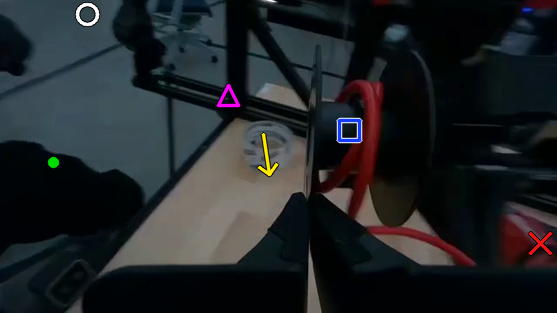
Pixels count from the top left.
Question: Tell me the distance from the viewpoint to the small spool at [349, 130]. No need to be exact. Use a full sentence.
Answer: From the lens, the small spool at [349, 130] is about 11 centimetres away.

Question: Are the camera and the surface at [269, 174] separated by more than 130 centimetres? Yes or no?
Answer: no

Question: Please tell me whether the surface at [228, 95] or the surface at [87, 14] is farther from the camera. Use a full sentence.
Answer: Ranking the surface at [228, 95] and the surface at [87, 14] by depth, the farther comes out as the surface at [87, 14].

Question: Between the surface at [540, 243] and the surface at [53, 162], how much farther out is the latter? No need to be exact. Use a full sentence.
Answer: Subtracting the depth of the surface at [540, 243] from that of the surface at [53, 162] gives 28 centimetres.

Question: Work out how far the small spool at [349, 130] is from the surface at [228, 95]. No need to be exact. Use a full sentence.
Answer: distance from the small spool at [349, 130] to the surface at [228, 95] is roughly 53 centimetres

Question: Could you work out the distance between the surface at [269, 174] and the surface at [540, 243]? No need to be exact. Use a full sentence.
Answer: Taking depth into account, the surface at [269, 174] and the surface at [540, 243] are 41 centimetres apart.

